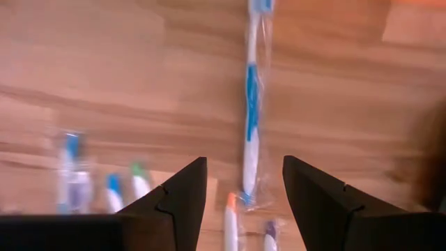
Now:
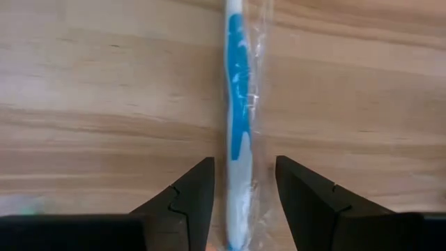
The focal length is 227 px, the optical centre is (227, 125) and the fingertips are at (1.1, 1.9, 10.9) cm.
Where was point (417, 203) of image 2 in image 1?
[367, 177]
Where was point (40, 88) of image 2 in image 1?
[146, 98]
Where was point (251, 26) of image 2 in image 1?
[259, 69]
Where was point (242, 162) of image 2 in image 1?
[253, 143]
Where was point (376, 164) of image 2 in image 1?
[340, 151]
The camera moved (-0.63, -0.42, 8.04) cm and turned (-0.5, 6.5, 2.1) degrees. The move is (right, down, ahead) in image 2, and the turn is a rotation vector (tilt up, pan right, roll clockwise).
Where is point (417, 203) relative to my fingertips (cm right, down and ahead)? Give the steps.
Same point in image 1: (367, 177)
Lens distortion: small
Without the rotation = (367, 177) rotated by (0.5, -6.5, -2.1) degrees = (335, 167)
Parallax in x = 335 - 417 = -82 px
Pixels from centre = 335 - 227 = 108 px
Depth = (focal length * move right - pixels from centre * move ahead) / parallax = (227 * (-0.63) - 108 * 8.04) / (-82) = (-143.01 - 868.32) / (-82) = -1011.33 / (-82) = 12.3 cm
Right of the camera = (x - centre x) * depth / focal length = (417 - 227) * 12.3 / 227 = 10.3 cm
Down from the camera = (y - centre y) * depth / focal length = (203 - 125) * 12.3 / 227 = 4.2 cm
From the fingertips = (right, down, depth) - fingertips = (10.3, 4.2, 12.3) - (1.1, 1.9, 10.9) = (9.2, 2.3, 1.4) cm
Between the fingers? no
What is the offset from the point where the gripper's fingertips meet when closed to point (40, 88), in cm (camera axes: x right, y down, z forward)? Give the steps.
Same point in image 1: (146, 98)
Lens distortion: small
Without the rotation = (146, 98) rotated by (0.5, -6.5, -2.1) degrees = (114, 98)
Parallax in x = 114 - 40 = 74 px
Pixels from centre = 114 - 227 = -113 px
Depth = (focal length * move right - pixels from centre * move ahead) / parallax = (227 * (-0.63) - (-113) * 8.04) / 74 = (-143.01 - (-908.52)) / 74 = 765.51 / 74 = 10.3 cm
Right of the camera = (x - centre x) * depth / focal length = (40 - 227) * 10.3 / 227 = -8.5 cm
Down from the camera = (y - centre y) * depth / focal length = (88 - 125) * 10.3 / 227 = -1.7 cm
From the fingertips = (right, down, depth) - fingertips = (-8.5, -1.7, 10.3) - (1.1, 1.9, 10.9) = (-9.6, -3.6, -0.6) cm
Between the fingers? no
